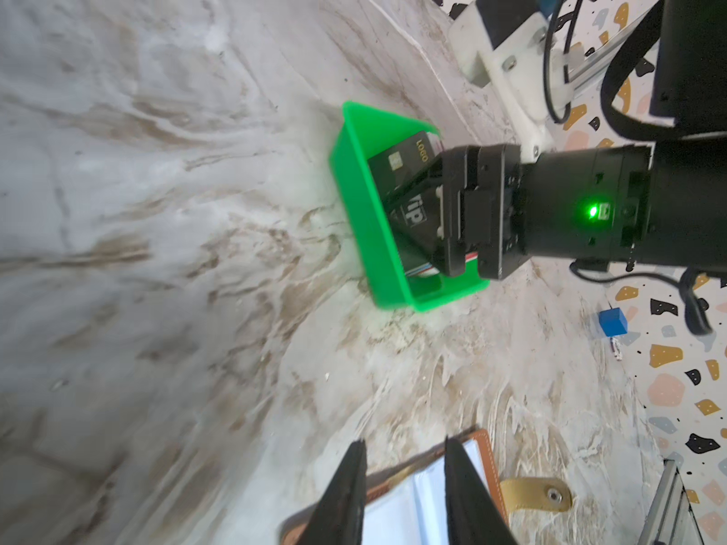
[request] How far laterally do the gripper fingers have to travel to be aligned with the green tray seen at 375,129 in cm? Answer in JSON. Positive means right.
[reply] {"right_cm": -2.1}
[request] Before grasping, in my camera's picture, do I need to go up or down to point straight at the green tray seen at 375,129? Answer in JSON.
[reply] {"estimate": "up"}
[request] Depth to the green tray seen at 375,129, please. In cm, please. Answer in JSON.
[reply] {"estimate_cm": 21.4}
